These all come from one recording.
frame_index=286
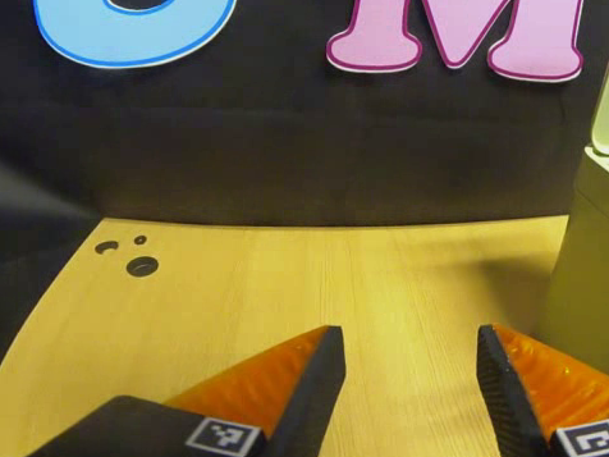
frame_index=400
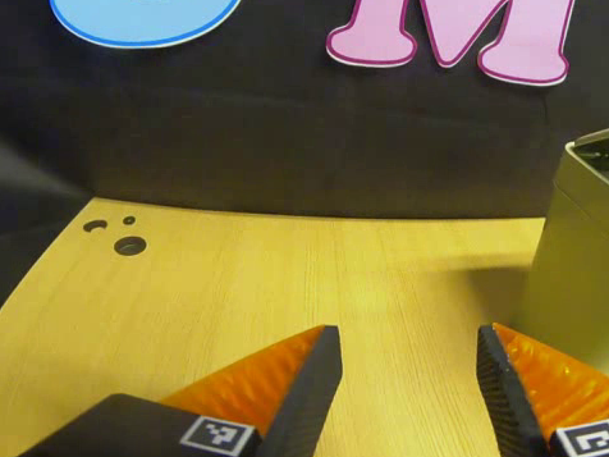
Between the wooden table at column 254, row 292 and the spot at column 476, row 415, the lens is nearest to the spot at column 476, row 415.
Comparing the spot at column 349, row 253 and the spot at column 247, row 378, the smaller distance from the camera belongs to the spot at column 247, row 378.
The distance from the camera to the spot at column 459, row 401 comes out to 397 millimeters.
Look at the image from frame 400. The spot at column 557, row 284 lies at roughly 378 millimeters from the camera.
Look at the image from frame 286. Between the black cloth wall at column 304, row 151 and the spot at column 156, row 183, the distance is 249 millimeters.
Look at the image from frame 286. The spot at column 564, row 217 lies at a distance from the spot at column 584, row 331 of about 382 millimeters.
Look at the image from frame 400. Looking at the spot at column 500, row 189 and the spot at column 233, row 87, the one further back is the spot at column 500, row 189.
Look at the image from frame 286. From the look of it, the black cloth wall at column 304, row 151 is 554 millimeters from the camera.
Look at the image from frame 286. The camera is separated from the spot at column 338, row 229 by 689 millimeters.
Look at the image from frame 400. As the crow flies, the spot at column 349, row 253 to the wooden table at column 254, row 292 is 166 millimeters.
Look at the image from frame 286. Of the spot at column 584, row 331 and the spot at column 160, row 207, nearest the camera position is the spot at column 584, row 331.
